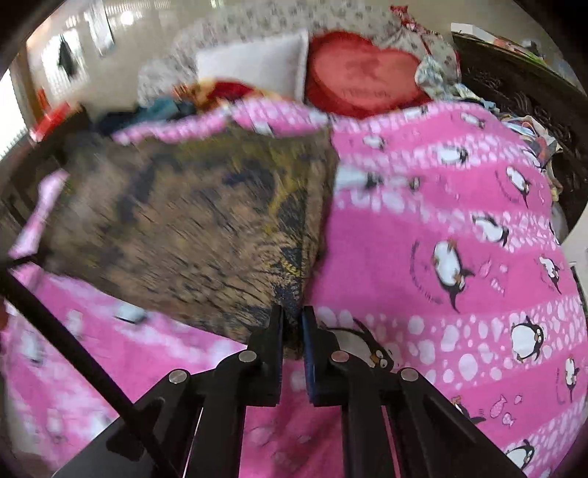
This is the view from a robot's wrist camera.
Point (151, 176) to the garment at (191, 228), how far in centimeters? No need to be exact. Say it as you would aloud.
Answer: eight centimetres
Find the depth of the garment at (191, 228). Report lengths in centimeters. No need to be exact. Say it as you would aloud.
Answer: fifteen centimetres
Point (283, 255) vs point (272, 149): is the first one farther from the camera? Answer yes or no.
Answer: no
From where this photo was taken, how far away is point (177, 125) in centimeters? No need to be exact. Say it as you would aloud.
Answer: forty centimetres
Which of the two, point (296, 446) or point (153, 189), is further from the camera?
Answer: point (153, 189)
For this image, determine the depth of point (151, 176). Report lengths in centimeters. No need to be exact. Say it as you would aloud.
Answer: eighteen centimetres
